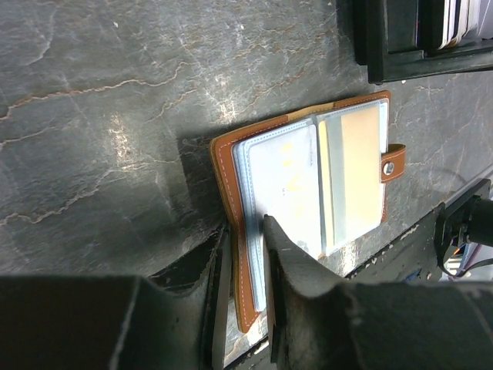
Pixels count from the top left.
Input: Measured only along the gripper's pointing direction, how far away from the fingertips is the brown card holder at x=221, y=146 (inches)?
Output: 0.7
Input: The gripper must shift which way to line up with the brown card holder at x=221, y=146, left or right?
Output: left
